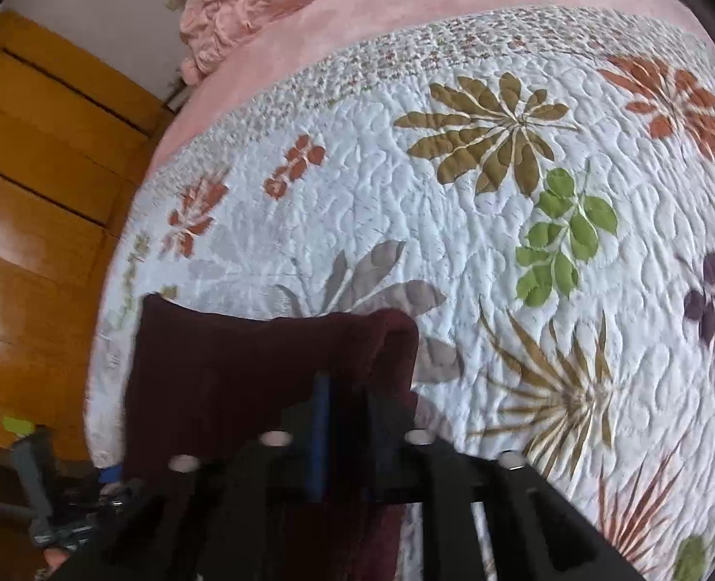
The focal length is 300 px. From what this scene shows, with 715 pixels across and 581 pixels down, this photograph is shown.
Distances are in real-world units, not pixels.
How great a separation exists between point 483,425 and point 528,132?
7.79 inches

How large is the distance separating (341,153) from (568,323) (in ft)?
0.73

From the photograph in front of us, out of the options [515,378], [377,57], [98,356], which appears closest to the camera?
[515,378]

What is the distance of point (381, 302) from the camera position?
0.19 m

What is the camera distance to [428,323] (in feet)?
0.55

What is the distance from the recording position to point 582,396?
0.375 ft

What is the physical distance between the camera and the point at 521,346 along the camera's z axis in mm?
139

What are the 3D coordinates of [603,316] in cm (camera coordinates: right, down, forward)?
(13.2, 1.2, 12.1)

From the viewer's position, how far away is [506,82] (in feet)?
0.63

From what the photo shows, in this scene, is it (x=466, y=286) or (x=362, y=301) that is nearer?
(x=466, y=286)

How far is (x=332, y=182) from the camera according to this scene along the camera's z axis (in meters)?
0.24

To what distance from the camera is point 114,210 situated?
4.240 ft

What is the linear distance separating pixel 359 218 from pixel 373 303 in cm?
6.7

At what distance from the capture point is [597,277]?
12.8 cm

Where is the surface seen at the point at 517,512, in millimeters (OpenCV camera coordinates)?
(37, 50, 47)

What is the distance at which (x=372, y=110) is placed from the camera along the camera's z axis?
250 millimetres

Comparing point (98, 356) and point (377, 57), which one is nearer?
point (377, 57)

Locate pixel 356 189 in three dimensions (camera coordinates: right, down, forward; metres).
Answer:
(-0.001, -0.080, 0.227)

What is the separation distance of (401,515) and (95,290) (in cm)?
177.4

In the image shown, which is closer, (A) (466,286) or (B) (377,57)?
(A) (466,286)

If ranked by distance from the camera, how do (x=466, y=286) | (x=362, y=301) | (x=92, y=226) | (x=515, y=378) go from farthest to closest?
(x=92, y=226)
(x=362, y=301)
(x=466, y=286)
(x=515, y=378)

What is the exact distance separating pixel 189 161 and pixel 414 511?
596 millimetres

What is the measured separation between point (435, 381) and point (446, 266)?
0.07 metres
